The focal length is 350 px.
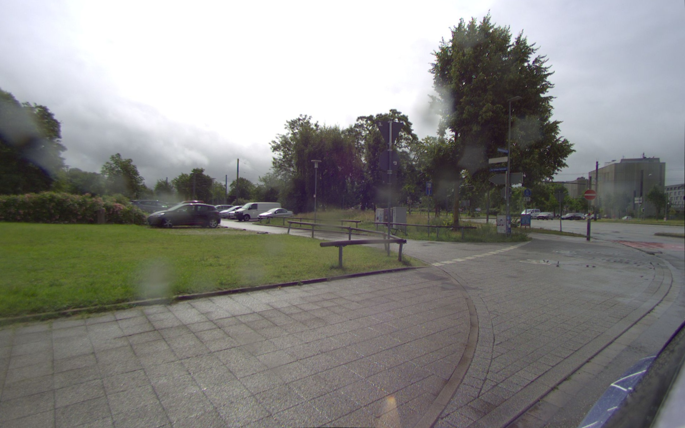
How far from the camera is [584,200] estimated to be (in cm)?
2028

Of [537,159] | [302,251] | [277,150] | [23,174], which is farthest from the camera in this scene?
[23,174]

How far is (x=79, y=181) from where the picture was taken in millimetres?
71986

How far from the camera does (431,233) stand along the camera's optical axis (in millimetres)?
19383

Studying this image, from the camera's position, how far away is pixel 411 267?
27.1 ft

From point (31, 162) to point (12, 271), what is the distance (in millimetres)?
68974

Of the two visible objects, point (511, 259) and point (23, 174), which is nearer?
point (511, 259)

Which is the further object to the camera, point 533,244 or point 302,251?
point 533,244

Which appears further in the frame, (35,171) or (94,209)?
(35,171)

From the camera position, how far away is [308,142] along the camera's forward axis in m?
40.4

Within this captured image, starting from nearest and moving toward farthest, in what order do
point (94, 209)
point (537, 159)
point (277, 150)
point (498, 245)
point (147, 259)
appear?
point (147, 259), point (498, 245), point (94, 209), point (537, 159), point (277, 150)

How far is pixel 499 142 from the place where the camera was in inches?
818

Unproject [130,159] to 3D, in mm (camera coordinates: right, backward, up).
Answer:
(-21117, -36029, 4905)

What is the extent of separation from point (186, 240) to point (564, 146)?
28483 mm

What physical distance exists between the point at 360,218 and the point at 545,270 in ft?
61.6

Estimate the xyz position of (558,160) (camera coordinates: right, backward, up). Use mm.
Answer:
(17283, -27772, 3752)

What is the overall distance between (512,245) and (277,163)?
130ft

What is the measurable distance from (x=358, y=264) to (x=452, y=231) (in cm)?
1380

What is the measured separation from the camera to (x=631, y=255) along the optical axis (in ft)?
39.9

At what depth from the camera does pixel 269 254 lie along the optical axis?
29.7ft

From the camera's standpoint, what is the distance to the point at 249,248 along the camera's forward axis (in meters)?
10.2

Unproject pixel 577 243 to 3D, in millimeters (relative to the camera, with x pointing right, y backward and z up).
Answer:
(11098, -16424, -1502)

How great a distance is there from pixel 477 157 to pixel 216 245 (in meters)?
15.7
